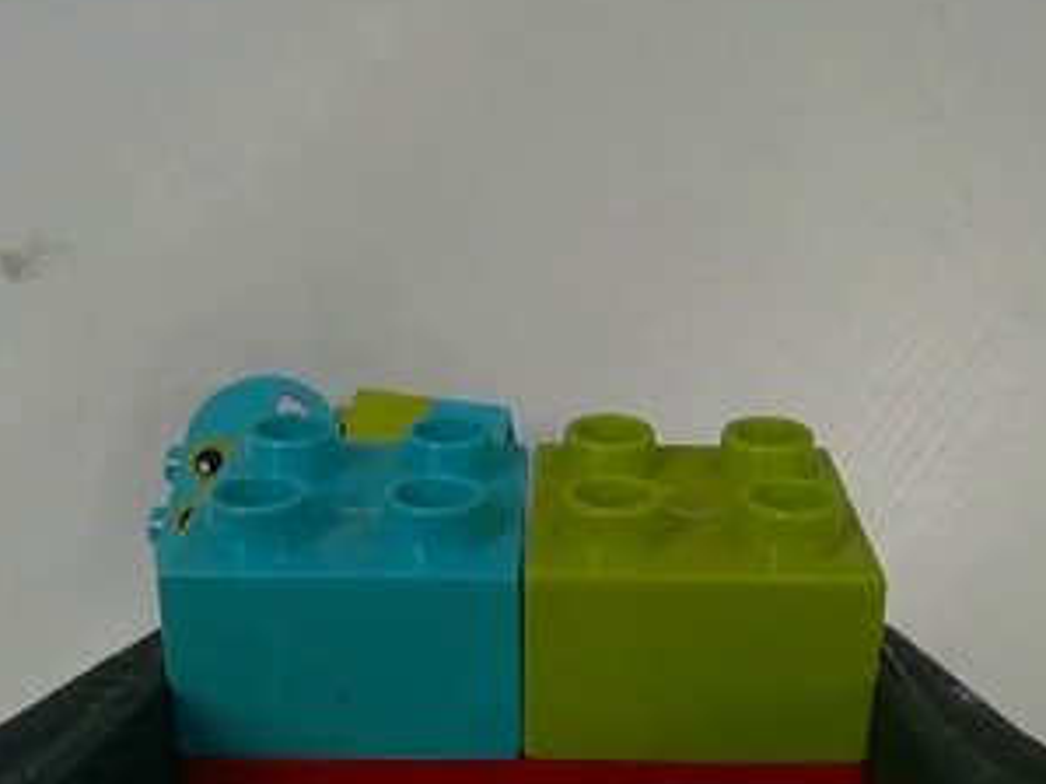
the lime brick at (701, 575) width estimate:
0.03 metres
the lime brick at (701, 575) distance from viewpoint:
0.12 metres
